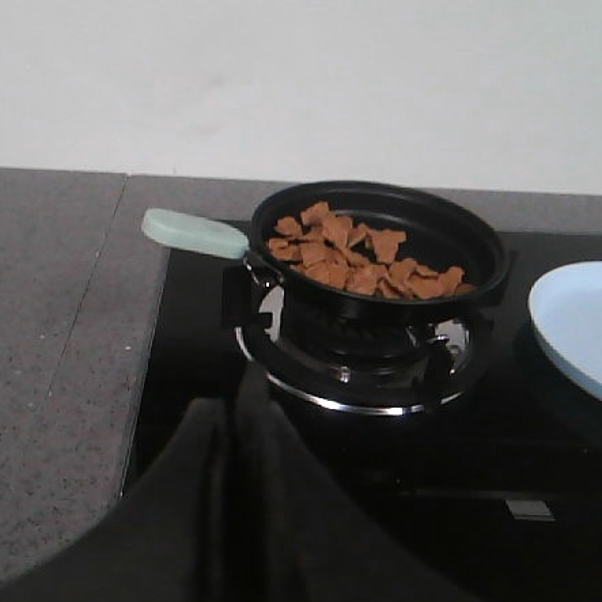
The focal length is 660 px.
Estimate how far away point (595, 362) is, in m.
0.46
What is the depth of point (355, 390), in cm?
41.8
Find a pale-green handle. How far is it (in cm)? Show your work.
Position in the image: (175, 230)
Opposite edges: (143, 222), (248, 246)
Span in the image = √((248 - 143)² + (246 - 222)²) = 108 px
True span ≈ 6.3 cm
Depth = focal length · true span / span in the image = 660 · 6.3 / 108 = 38.5 cm
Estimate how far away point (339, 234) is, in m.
0.46
